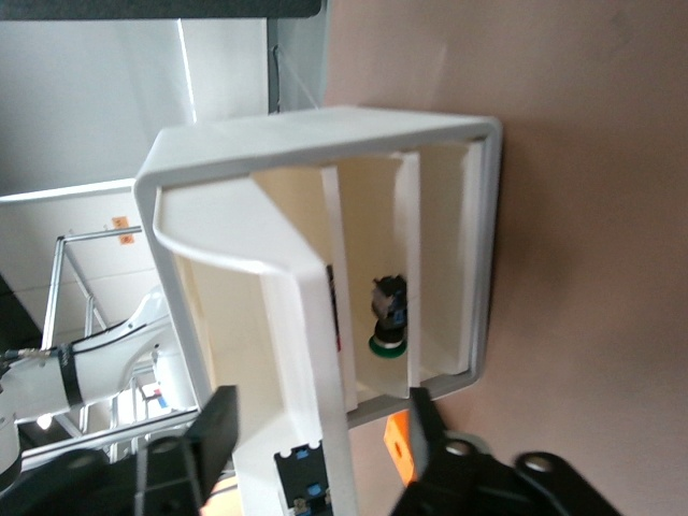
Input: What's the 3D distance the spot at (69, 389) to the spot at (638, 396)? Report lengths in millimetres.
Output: Approx. 678 millimetres
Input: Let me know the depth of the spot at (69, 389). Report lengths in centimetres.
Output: Approx. 59.1 centimetres
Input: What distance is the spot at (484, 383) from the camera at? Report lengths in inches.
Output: Approx. 18.1 inches
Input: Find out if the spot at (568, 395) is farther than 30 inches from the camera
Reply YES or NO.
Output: NO
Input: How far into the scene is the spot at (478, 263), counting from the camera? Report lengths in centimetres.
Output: Approx. 40.0 centimetres
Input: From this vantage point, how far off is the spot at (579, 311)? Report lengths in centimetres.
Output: Approx. 31.9 centimetres
